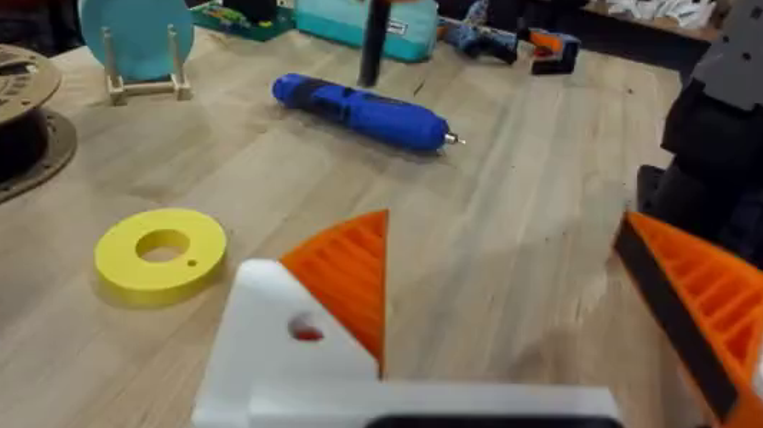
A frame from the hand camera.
**Question:** From end to end, how long is the blue screwdriver?
**Answer:** 22.3 cm

**Question:** Tell me if the blue screwdriver would slide into a 2.6 cm opening without touching the sides. (Y/N)
**Answer:** N

**Question:** How far from the camera would you say the blue screwdriver is?
**Answer:** 53.9 cm

